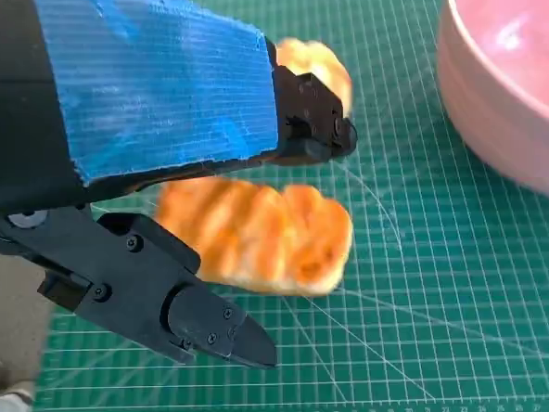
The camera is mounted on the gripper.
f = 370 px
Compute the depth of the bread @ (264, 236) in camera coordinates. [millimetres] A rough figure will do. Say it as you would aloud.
One hundred eighty-five millimetres
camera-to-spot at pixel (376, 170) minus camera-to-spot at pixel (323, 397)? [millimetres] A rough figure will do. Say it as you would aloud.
Fifty-seven millimetres
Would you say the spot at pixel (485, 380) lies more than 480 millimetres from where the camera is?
No
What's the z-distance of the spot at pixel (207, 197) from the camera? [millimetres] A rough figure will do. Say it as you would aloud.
One hundred ninety-two millimetres
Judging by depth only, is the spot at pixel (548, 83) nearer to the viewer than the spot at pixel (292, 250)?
No
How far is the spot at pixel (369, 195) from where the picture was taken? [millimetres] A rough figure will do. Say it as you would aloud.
Two hundred forty-two millimetres
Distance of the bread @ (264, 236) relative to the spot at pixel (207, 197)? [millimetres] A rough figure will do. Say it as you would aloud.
Thirty-seven millimetres
